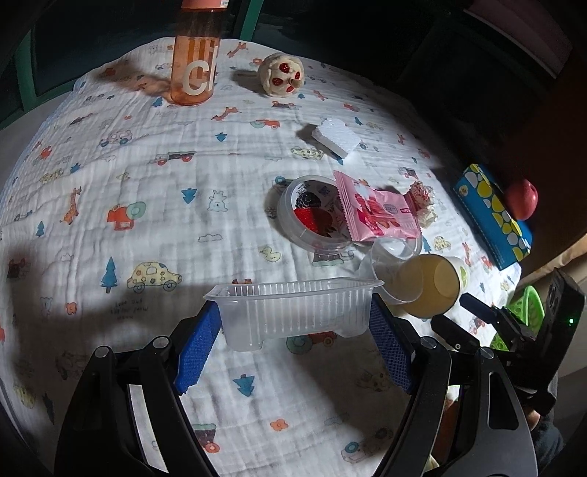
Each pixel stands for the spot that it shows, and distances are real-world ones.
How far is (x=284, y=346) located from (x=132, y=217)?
0.592 feet

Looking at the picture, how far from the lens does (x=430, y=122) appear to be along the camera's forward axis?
25.31 inches

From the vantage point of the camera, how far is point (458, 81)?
0.481 metres

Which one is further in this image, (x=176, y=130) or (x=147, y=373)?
(x=176, y=130)

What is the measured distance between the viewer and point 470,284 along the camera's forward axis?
0.887 feet

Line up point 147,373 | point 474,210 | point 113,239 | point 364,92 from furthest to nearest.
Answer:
point 364,92, point 474,210, point 113,239, point 147,373

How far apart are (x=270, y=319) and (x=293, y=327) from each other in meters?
0.012

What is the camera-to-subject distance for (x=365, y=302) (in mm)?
107

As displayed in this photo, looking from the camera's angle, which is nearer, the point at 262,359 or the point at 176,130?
the point at 262,359

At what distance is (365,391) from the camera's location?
0.159 m

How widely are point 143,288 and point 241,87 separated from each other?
378mm

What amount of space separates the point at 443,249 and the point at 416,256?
0.442ft

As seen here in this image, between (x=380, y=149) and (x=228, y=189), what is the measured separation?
0.293m

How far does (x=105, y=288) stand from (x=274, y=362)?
0.504ft

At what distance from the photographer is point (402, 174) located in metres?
0.351

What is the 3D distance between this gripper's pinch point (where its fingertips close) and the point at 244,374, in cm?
7.9

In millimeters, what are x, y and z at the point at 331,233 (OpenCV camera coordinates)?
(34, -4, 214)

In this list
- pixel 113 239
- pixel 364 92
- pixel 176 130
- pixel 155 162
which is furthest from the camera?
pixel 364 92

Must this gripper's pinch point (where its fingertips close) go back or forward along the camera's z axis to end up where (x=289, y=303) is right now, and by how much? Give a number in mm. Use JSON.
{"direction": "back", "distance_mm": 29}

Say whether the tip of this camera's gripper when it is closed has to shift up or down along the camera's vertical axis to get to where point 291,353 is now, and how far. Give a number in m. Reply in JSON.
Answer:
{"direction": "down", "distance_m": 0.057}

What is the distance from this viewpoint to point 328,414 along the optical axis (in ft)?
0.466

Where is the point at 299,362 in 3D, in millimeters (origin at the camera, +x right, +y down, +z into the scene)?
(3, 100, 161)

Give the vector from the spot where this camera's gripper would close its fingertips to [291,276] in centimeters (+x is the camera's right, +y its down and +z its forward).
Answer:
(-0.4, 0.0, 6.7)

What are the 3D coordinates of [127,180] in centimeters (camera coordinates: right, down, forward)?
(-18.1, -6.1, 18.8)

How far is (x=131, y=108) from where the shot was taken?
24.2 cm

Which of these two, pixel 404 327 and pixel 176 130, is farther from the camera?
pixel 176 130

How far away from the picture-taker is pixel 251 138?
0.274 m
